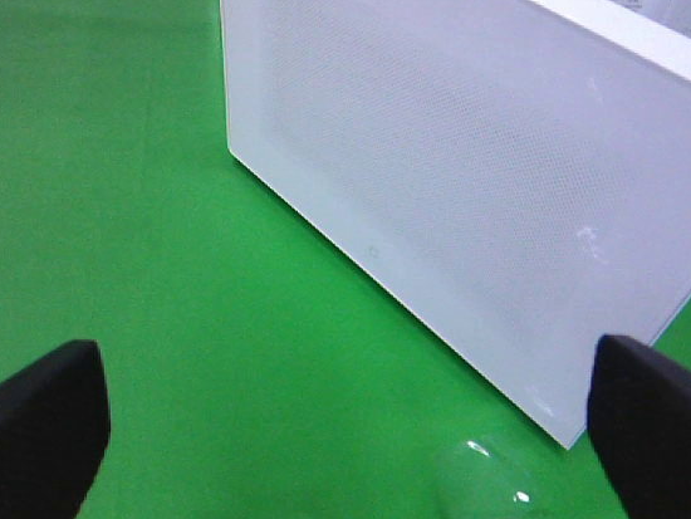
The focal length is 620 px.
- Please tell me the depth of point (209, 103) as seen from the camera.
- 582 millimetres
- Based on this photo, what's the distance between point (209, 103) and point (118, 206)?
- 146 millimetres
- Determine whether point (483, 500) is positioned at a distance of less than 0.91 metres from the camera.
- yes
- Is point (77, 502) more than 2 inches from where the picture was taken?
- yes
